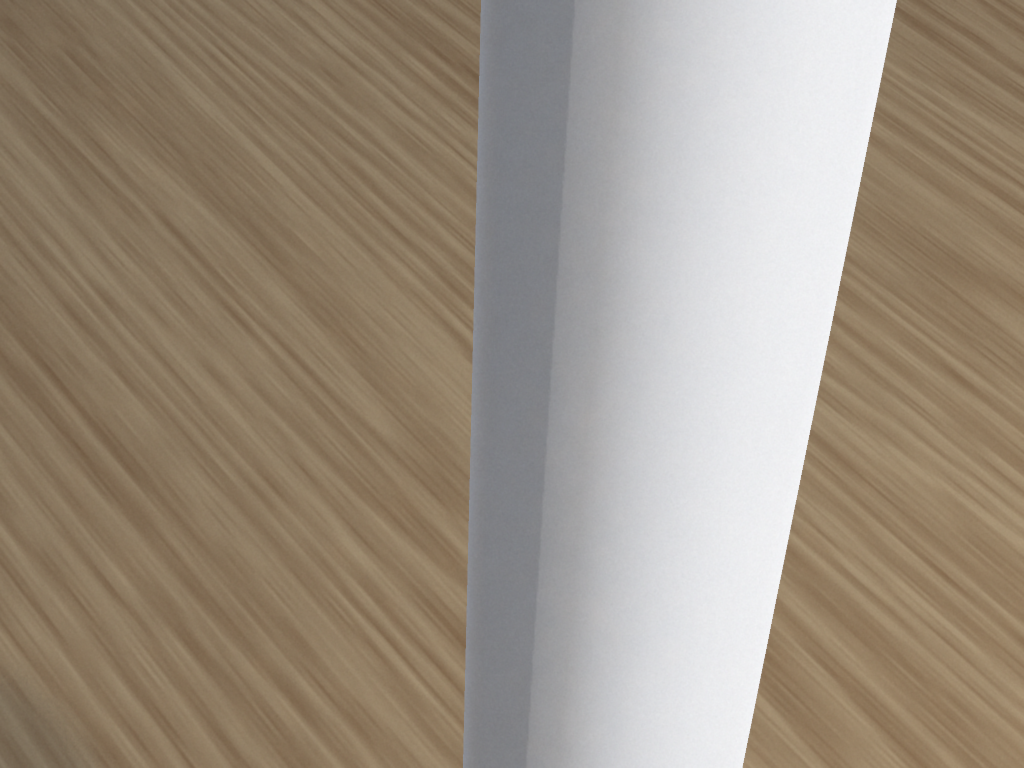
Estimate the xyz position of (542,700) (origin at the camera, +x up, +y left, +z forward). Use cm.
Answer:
(-4.5, -0.4, 26.3)

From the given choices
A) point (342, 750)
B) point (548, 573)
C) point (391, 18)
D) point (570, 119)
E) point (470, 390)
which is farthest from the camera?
point (391, 18)

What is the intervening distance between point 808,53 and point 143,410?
0.687 m

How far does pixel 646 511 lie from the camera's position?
0.231 metres

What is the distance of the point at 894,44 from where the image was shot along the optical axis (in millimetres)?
1022

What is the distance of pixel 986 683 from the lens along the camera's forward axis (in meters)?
0.755

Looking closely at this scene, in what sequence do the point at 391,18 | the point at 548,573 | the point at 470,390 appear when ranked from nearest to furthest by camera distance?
the point at 548,573 → the point at 470,390 → the point at 391,18

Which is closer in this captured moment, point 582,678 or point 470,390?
point 582,678

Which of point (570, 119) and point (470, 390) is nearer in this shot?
point (570, 119)

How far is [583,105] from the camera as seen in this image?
0.193 meters

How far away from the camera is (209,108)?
981 mm

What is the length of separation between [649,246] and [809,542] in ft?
2.016

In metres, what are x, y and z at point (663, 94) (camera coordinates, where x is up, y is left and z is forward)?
(0.029, -0.015, 0.188)

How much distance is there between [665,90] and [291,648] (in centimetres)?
60.0

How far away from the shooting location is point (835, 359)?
2.852ft

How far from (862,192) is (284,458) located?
330 mm

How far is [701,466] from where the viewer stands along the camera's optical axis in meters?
0.226

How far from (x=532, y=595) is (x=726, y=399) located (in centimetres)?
4.6

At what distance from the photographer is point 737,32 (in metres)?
0.183

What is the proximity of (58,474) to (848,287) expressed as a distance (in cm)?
38.3

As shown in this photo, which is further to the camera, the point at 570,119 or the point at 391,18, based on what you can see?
the point at 391,18

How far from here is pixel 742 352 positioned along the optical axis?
0.215 meters

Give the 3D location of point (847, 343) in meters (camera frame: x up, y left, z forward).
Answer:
(0.019, -0.159, 0.876)
